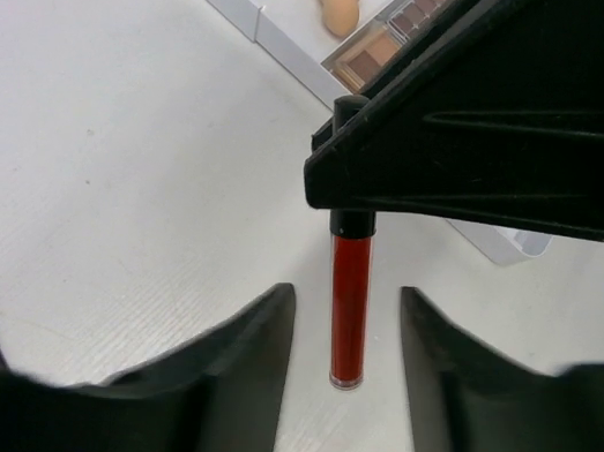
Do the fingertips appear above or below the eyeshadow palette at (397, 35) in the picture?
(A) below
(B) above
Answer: A
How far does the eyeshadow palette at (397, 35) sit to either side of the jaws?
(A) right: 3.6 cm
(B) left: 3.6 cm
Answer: A
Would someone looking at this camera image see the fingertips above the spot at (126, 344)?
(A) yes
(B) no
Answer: A
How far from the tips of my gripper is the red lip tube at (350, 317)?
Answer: 1.2 cm
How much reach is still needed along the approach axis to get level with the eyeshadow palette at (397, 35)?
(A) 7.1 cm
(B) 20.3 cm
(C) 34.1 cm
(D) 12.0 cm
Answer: C
